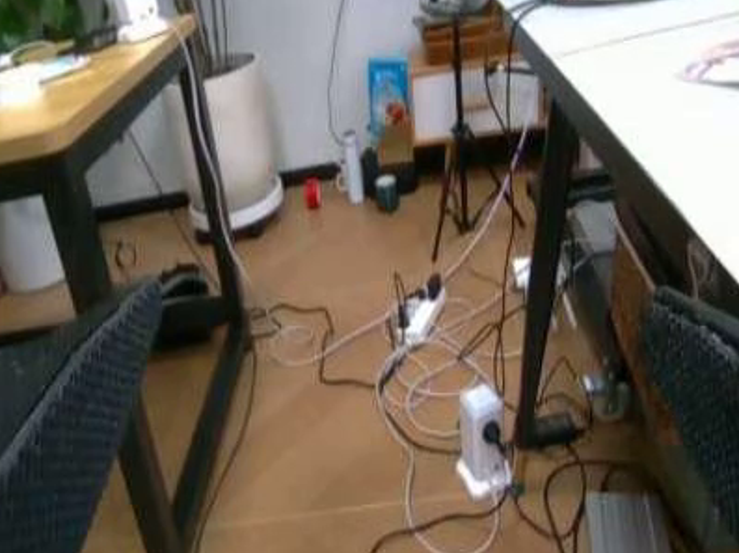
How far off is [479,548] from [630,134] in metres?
0.907

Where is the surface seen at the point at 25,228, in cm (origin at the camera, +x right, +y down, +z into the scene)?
(-133.3, -14.1, 229.4)

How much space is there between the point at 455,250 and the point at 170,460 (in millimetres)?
1085

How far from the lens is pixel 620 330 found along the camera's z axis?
1.342m

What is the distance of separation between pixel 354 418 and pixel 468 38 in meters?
1.251

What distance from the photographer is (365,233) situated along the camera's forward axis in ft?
7.613

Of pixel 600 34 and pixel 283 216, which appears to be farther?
pixel 283 216

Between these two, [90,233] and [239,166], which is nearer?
[90,233]

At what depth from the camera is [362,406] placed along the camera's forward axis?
1.567 meters

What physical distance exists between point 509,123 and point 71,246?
1.799 metres

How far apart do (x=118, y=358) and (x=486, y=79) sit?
226.9 centimetres

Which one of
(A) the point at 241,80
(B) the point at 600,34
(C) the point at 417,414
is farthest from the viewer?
(A) the point at 241,80

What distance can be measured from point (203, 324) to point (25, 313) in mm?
928

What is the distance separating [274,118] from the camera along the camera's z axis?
2683 mm

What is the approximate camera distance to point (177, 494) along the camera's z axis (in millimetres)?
1305

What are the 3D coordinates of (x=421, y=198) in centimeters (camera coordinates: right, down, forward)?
(21.5, -24.1, 248.7)

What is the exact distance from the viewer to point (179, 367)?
182.3 centimetres

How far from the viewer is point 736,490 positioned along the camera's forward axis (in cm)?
9.6

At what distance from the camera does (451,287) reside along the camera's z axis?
6.346ft

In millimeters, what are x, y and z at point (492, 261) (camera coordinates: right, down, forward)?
(410, -37, 2019)

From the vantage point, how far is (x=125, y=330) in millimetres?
118

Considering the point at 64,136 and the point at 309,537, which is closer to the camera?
the point at 64,136

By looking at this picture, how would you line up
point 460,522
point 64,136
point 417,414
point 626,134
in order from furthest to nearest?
1. point 417,414
2. point 460,522
3. point 64,136
4. point 626,134
